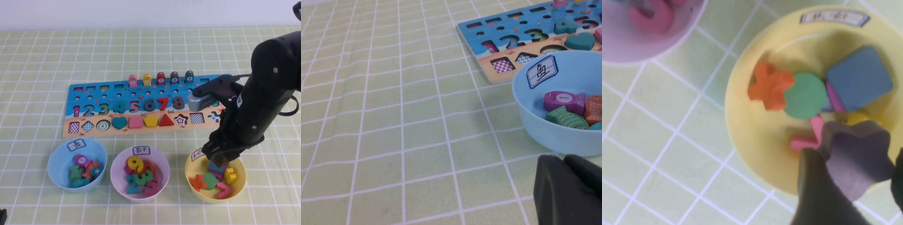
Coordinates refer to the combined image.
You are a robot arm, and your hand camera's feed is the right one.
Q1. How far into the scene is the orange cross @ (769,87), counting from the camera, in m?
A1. 0.204 m.

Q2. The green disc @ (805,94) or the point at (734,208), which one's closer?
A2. The green disc @ (805,94).

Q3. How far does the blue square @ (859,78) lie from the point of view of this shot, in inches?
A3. 7.6 in.

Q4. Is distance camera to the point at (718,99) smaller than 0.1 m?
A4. No.

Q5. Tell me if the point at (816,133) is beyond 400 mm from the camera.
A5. No.

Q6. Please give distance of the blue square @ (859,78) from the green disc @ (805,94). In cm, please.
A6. 3.8 cm.

